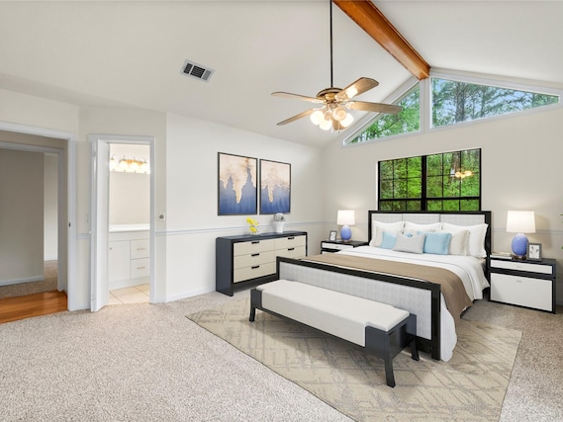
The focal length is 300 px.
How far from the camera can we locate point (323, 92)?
2622 millimetres

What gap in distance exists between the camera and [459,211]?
15.0ft

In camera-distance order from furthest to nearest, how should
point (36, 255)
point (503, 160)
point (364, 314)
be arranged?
point (36, 255) → point (503, 160) → point (364, 314)

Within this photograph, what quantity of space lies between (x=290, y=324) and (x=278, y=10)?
3.31m

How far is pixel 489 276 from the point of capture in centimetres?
392

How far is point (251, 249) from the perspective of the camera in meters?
4.66

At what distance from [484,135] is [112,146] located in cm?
647

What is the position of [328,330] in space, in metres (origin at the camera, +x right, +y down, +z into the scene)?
(0.40, 1.03, 2.53)

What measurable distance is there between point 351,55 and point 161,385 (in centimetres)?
425

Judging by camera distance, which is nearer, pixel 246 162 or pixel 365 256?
pixel 365 256

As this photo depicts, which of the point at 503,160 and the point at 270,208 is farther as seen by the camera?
the point at 270,208

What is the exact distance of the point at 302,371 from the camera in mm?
2346

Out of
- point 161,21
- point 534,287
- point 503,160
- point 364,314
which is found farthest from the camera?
point 503,160

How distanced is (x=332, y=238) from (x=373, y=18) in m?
3.68

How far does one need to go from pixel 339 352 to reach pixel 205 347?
1245mm

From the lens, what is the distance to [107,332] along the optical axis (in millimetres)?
3135

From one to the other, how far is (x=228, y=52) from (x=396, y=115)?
335 cm

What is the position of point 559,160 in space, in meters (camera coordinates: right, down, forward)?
(3.63, -0.66, 3.75)

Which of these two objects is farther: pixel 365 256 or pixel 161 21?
pixel 365 256

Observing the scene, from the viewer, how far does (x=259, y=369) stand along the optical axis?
240 cm

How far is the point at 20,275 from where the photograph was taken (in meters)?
4.96

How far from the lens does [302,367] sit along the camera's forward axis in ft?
7.89

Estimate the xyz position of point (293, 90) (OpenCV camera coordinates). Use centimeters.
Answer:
(18, -175, 429)
